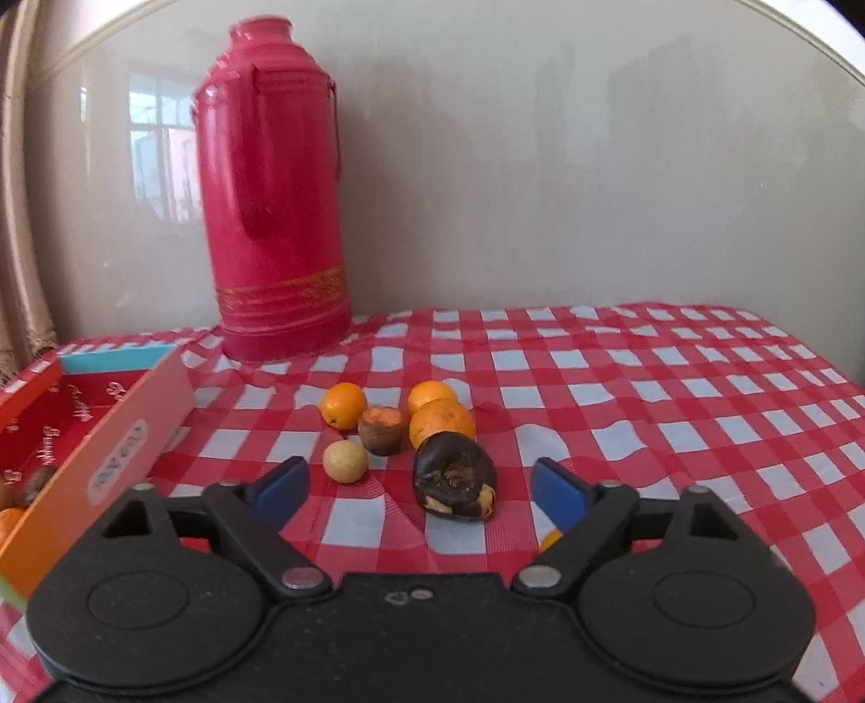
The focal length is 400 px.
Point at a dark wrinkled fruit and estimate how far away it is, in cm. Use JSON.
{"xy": [454, 474], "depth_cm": 18.9}
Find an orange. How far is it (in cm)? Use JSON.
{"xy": [344, 404], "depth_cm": 25.7}
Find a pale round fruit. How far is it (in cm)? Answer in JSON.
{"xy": [346, 462], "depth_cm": 20.9}
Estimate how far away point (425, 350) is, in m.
0.371
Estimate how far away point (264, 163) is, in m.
0.290
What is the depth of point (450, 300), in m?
0.495
